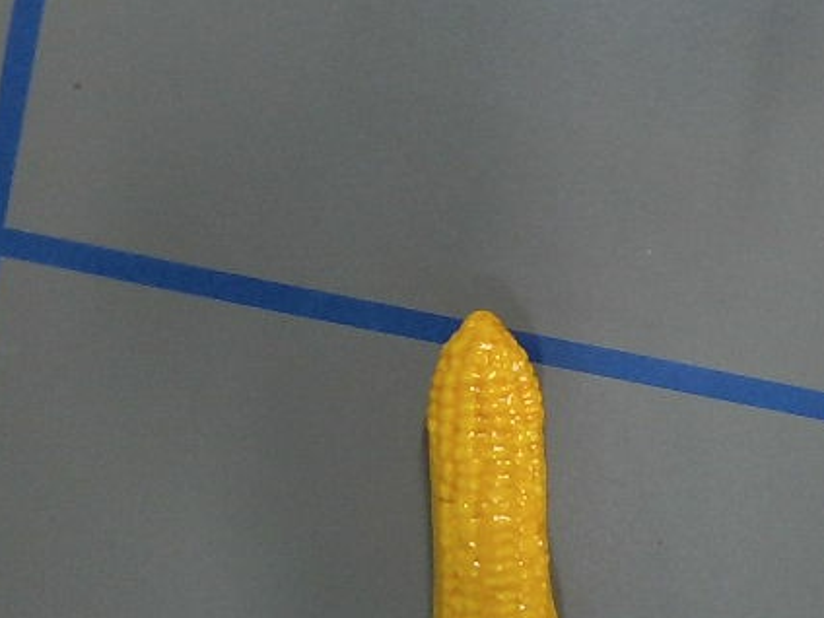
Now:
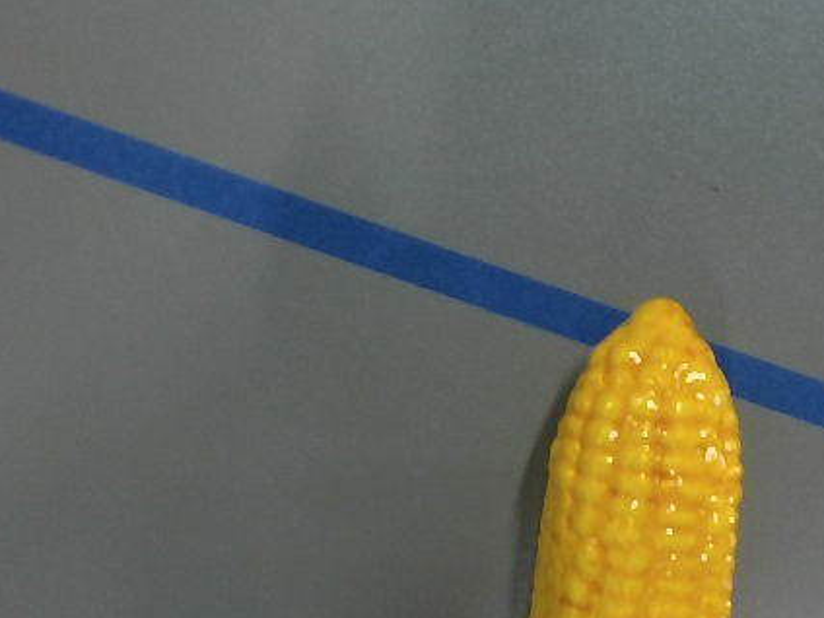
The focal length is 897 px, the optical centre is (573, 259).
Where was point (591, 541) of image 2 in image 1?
[448, 461]
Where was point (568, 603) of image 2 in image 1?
[442, 500]
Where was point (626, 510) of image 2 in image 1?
[465, 439]
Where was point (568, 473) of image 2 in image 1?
[433, 424]
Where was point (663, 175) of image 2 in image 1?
[481, 232]
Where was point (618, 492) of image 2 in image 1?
[459, 430]
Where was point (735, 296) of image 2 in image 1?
[539, 301]
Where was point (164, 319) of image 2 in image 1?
[183, 366]
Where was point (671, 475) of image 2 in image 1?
[488, 415]
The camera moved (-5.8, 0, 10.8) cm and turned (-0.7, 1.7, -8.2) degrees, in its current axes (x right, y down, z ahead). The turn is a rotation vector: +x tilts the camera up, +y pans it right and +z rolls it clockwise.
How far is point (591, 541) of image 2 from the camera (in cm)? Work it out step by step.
Same point in image 1: (448, 461)
Lens distortion: small
Corrected for the turn = (448, 461) rotated by (0.7, -1.7, 8.2) degrees = (394, 429)
Shift in x = 394 − 591 = -197 px
Pixels from centre = 394 − 573 = -179 px
Depth = (focal length × move right − pixels from centre × move ahead) / shift = (897 × (-5.8) − (-179) × 10.8) / (-197) = (-5202.6 − (-1933.2)) / (-197) = -3269.4 / (-197) = 16.6 cm
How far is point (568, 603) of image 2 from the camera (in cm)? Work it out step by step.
Same point in image 1: (442, 500)
Lens distortion: small
Corrected for the turn = (442, 500) rotated by (0.7, -1.7, 8.2) degrees = (383, 467)
Shift in x = 383 − 568 = -185 px
Pixels from centre = 383 − 573 = -190 px
Depth = (focal length × move right − pixels from centre × move ahead) / shift = (897 × (-5.8) − (-190) × 10.8) / (-185) = (-5202.6 − (-2052)) / (-185) = -3150.6 / (-185) = 17.0 cm
